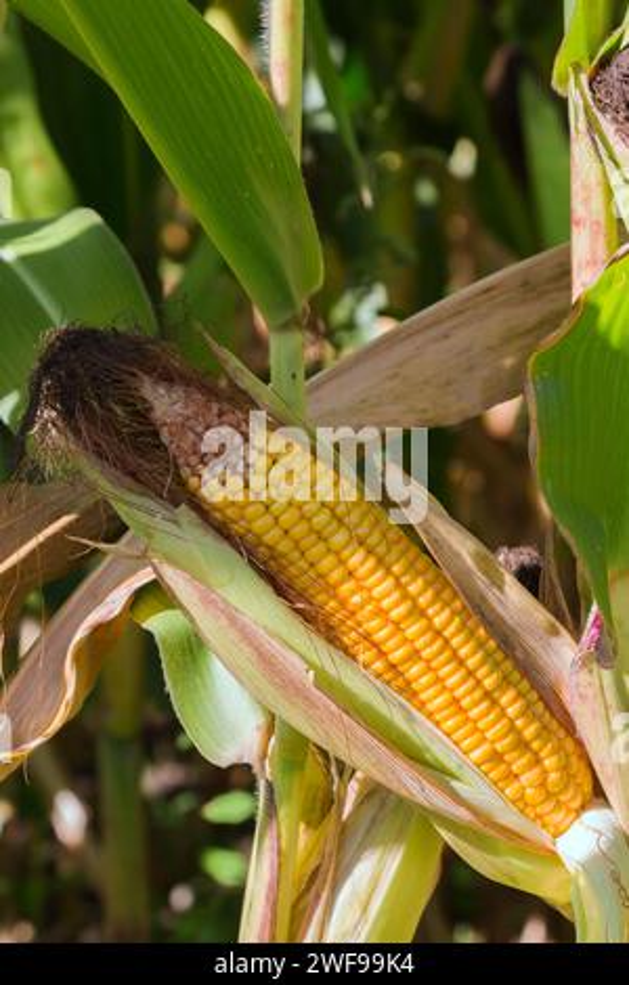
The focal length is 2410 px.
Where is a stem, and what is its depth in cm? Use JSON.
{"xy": [124, 793], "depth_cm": 114.3}
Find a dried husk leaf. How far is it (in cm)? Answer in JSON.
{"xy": [449, 353], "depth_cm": 84.2}
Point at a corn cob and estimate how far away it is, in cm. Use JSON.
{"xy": [391, 617], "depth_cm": 74.1}
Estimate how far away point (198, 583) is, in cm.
73.7
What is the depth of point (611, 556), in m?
0.74
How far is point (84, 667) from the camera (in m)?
0.79
